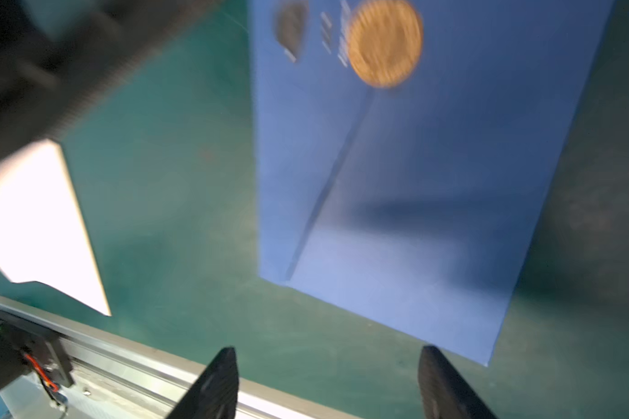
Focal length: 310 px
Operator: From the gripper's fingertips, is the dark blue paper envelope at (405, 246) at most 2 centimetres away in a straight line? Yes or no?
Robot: No.
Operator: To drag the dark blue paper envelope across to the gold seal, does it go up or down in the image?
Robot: Up.
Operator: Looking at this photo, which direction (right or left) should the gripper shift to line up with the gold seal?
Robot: Right.
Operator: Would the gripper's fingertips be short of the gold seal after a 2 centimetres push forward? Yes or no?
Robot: Yes.
